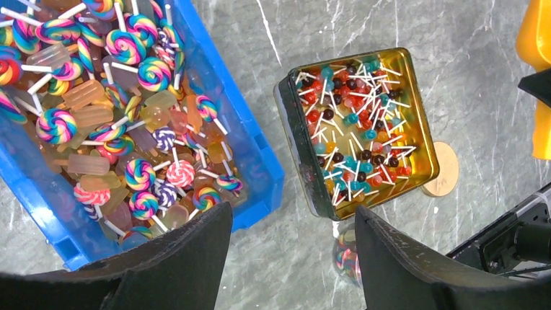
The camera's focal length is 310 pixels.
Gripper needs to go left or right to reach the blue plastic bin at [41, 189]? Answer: left
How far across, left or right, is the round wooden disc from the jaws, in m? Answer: 0.204 m to the right
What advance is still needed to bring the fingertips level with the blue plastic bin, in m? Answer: 0.027 m
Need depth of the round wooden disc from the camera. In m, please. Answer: 0.463 m
